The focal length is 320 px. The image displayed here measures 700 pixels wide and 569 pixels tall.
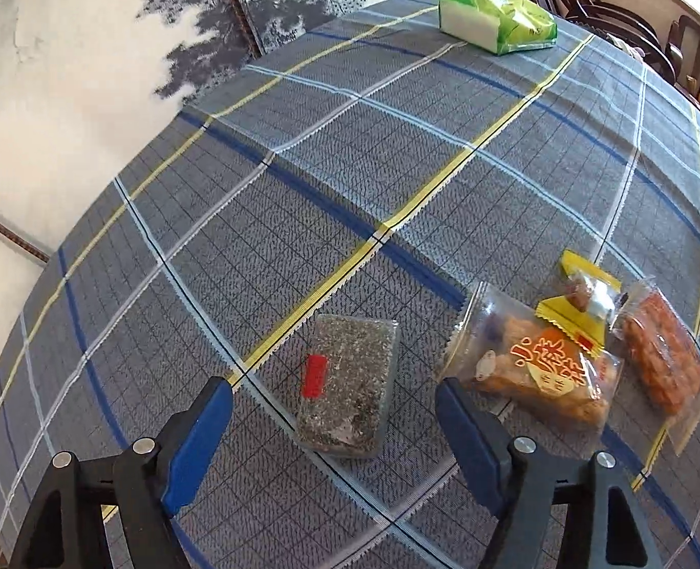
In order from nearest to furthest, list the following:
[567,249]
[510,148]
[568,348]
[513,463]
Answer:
[513,463], [568,348], [567,249], [510,148]

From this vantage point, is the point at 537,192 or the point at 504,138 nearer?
the point at 537,192

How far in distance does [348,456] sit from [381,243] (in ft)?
0.366

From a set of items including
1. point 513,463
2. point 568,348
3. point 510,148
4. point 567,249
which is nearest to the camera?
point 513,463

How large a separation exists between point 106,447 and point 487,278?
0.269 meters

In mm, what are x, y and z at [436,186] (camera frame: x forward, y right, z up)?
(187, 54, 62)

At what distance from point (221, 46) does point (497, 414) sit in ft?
1.858

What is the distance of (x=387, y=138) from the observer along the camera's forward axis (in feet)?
0.690

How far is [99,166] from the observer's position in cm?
34.2

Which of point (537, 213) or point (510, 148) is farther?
point (510, 148)

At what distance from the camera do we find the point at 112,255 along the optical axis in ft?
0.704

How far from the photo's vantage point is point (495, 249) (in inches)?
6.49

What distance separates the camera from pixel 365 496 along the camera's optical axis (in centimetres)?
12.5

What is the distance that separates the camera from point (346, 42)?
0.294m

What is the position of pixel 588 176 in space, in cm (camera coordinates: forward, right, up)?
(17.6, 17.8, 8.2)

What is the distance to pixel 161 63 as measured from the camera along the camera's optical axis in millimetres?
313

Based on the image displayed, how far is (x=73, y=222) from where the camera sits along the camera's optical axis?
349mm

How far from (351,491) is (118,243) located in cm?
26.1

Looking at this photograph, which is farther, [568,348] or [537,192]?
[537,192]

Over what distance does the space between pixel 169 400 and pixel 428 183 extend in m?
0.209

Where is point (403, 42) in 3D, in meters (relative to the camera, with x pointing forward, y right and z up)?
(0.277, 0.065, 0.276)

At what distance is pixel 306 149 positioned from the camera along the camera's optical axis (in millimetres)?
216

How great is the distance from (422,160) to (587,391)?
16.9 centimetres
